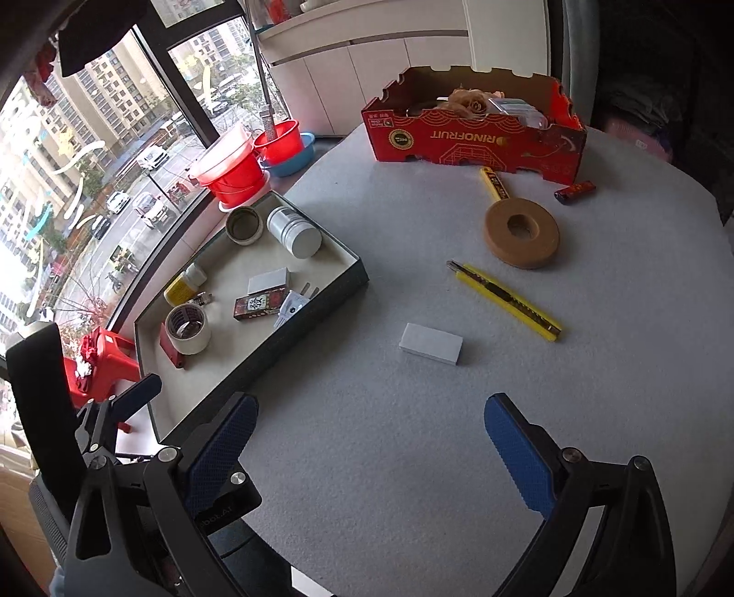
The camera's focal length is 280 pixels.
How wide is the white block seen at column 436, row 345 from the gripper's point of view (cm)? Approximately 2.4 cm.
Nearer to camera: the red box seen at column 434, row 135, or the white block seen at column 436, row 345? The white block is closer.
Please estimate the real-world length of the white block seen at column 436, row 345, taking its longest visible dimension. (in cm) 4.9 cm or so.
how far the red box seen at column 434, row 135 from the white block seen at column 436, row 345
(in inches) About 10.6 in, straight-line.
